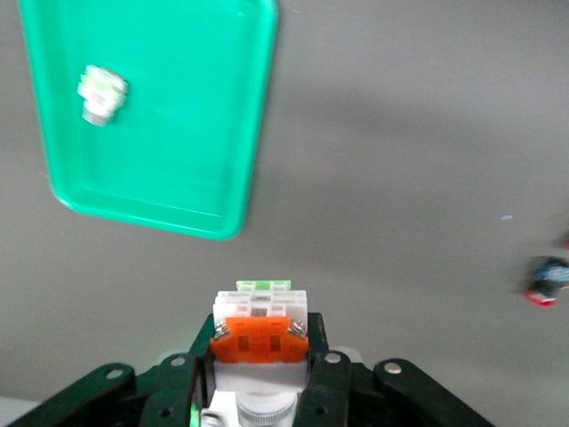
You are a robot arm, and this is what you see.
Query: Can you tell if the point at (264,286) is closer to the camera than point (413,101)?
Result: Yes
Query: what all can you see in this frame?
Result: green tray, small white object, gripper, dark object with red and blue, grey surface
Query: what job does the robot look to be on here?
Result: Looks like it's picking up small items and putting them in a container.
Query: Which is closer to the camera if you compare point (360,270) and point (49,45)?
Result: point (49,45)
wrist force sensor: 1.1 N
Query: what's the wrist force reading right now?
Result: The wrist force sensor reads 1.1 N.
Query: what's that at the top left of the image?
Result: a green plastic tray
